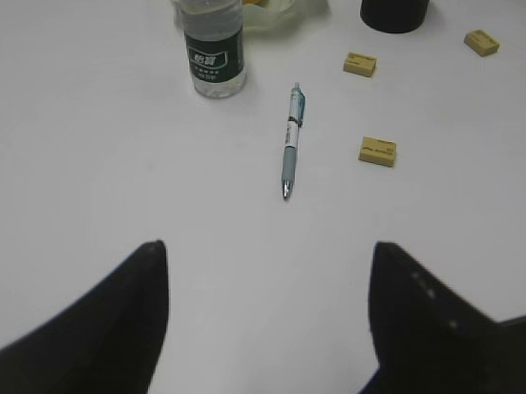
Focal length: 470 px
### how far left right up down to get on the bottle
left by 4.5 cm and up by 4.8 cm

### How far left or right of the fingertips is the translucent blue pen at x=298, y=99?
right by 3.8 cm

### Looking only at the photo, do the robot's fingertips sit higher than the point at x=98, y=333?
yes

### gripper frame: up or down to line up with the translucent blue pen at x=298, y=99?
down

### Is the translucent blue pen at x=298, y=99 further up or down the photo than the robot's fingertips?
up

